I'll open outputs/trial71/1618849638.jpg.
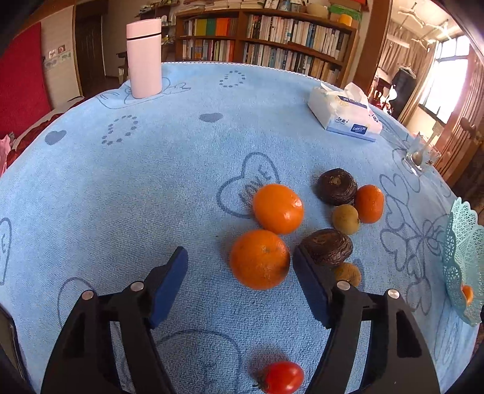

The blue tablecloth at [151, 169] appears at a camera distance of 16.9 cm.
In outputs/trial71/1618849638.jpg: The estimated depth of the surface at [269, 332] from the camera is 10.1 cm.
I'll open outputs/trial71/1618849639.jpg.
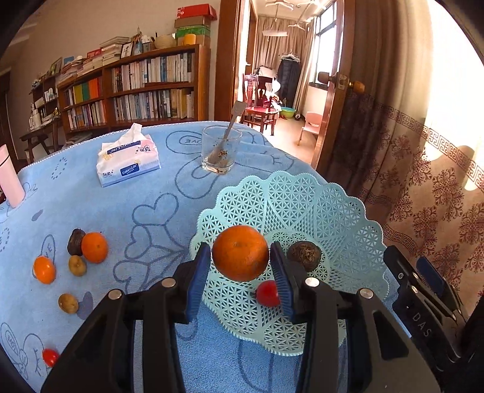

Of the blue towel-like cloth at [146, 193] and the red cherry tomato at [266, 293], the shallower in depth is the red cherry tomato.
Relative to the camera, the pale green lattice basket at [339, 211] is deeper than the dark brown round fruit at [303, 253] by 3.3 cm.
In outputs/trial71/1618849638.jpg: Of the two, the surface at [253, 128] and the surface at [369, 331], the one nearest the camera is the surface at [369, 331].
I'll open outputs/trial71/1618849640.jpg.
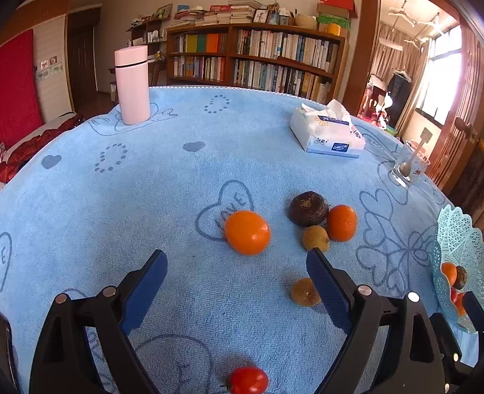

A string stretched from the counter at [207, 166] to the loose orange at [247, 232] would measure 11.9 cm.
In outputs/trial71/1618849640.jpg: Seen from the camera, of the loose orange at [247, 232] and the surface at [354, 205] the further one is the surface at [354, 205].
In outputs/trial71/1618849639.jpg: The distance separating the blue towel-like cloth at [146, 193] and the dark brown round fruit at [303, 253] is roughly 25.3 cm.
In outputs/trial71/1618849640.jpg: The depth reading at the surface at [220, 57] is 128.2 cm.
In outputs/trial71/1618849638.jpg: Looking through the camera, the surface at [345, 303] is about 5.9 cm away.
